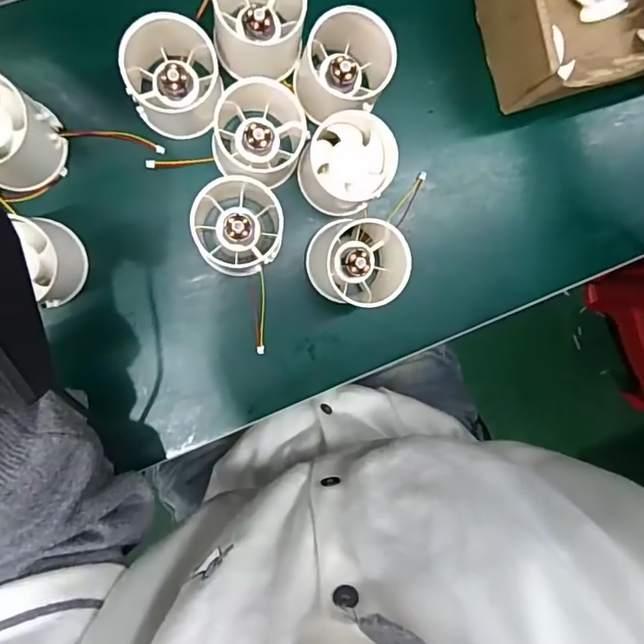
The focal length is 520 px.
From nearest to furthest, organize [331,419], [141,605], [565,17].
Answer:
[141,605] < [565,17] < [331,419]

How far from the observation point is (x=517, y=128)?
0.359m

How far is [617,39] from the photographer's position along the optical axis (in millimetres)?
368

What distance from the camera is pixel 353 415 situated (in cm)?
49.4

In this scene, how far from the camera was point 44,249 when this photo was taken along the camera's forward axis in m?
0.289

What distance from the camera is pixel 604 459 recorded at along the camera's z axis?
1253mm

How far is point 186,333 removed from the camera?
0.344m

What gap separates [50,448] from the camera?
0.758 ft

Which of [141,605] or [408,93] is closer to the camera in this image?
[141,605]

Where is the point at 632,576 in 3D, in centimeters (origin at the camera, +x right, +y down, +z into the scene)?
(13.9, 11.4, 23.2)

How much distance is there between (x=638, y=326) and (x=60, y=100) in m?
1.144

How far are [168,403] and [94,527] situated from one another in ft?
0.310

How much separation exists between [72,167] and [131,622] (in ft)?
0.855

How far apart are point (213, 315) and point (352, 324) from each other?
95 mm

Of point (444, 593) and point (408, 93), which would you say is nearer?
point (444, 593)

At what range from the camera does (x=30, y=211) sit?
31.9 cm

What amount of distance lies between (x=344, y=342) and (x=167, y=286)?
0.124 meters

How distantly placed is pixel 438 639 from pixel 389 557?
0.047m

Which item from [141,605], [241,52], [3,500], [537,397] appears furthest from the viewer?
[537,397]

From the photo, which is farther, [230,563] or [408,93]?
[408,93]

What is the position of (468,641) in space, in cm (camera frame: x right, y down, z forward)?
(6.0, 13.1, 21.1)

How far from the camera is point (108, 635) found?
23.6cm

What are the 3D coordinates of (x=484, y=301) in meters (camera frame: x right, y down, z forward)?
(0.117, -0.015, 0.372)
